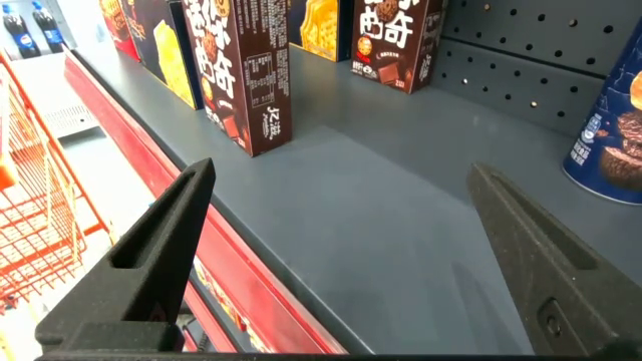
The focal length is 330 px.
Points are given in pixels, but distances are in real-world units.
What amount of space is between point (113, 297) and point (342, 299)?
146mm

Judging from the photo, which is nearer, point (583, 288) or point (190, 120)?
point (583, 288)

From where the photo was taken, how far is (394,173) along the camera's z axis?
11.05 inches

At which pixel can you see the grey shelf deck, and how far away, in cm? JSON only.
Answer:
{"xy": [381, 241], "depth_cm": 22.8}

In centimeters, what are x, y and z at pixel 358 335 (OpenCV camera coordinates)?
(2.1, 8.6, 17.9)

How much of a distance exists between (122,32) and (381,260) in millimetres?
470

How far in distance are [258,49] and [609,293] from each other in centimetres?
24.1

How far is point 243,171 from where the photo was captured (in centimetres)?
28.0

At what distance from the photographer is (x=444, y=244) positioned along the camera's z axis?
0.228 m

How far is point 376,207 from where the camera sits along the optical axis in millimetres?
252

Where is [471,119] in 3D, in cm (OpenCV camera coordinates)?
(16.3, -6.5, 34.7)

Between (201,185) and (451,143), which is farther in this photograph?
(451,143)

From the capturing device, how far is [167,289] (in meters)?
0.082

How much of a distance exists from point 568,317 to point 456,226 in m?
0.171

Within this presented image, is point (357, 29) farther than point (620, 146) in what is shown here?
Yes

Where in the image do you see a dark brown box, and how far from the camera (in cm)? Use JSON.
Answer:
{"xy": [241, 81], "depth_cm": 25.3}

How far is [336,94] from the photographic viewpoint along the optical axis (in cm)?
39.3

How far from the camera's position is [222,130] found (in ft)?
1.063

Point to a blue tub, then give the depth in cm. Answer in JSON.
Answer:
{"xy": [612, 130], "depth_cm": 24.1}

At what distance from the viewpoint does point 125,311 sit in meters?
0.065
